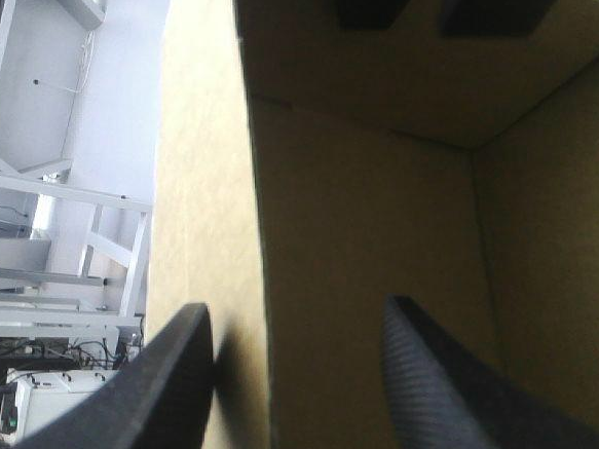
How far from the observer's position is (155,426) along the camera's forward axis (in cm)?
7.6

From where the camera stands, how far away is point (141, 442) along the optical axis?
69 mm

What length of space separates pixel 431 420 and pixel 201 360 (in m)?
0.046

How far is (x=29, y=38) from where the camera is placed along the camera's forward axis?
3.766 meters

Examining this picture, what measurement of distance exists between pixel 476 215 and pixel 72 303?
115.80 inches

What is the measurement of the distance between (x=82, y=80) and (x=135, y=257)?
7.051 feet

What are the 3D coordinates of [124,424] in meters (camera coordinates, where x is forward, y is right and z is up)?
(0.071, -0.024, -0.027)

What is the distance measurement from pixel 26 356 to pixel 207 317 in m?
2.859

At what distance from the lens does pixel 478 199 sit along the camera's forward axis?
27.6 centimetres

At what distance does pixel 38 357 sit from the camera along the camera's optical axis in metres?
2.552

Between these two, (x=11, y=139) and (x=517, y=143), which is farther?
(x=11, y=139)

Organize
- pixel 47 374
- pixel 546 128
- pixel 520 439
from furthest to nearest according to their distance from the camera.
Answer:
pixel 47 374 > pixel 546 128 > pixel 520 439

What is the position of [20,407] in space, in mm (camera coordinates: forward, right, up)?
(2069, -1114, -729)

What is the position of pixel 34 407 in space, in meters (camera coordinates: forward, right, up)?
(2.089, -1.067, -0.736)

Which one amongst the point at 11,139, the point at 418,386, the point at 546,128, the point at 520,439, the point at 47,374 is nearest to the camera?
the point at 520,439

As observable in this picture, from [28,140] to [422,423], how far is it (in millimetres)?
4247

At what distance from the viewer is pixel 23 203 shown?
4.058m

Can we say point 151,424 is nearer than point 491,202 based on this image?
Yes

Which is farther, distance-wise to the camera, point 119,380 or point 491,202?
point 491,202

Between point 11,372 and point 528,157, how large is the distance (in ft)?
8.818

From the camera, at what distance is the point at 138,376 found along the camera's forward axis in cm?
8.5

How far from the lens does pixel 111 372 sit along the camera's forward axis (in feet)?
8.278

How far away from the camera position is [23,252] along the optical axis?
3.662 metres
